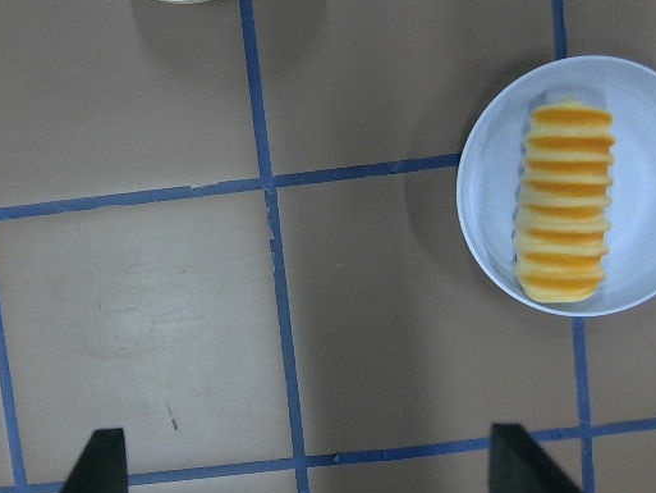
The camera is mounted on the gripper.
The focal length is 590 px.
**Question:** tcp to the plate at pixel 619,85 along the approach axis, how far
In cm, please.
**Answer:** 31.7 cm

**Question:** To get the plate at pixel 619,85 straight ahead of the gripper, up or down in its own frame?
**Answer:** Up

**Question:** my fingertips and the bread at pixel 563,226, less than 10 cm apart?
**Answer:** No

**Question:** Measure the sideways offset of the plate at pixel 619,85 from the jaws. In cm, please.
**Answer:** Right: 26.6 cm

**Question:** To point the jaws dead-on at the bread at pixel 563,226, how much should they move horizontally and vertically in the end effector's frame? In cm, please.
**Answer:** Right: 21.0 cm and up: 2.5 cm

